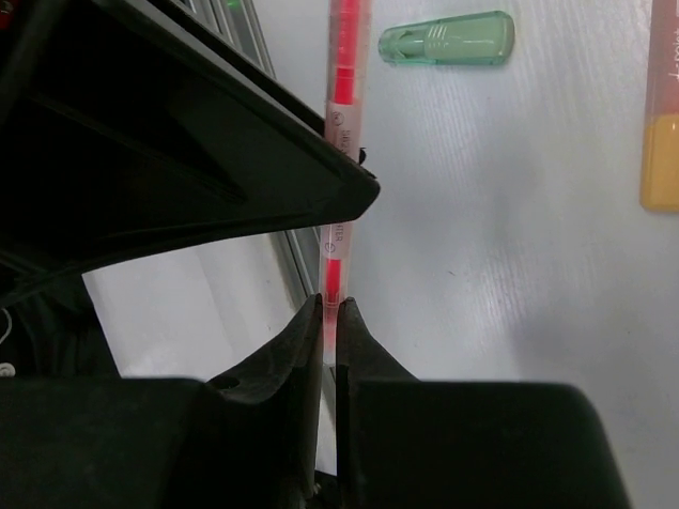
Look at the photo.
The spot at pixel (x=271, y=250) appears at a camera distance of 408 millimetres.
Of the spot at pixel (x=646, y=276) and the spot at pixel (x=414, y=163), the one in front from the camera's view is the spot at pixel (x=646, y=276).
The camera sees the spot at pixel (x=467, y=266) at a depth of 285 millimetres.
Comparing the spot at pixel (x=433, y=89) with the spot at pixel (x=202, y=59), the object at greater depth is the spot at pixel (x=433, y=89).
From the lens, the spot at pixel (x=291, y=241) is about 397 millimetres away.
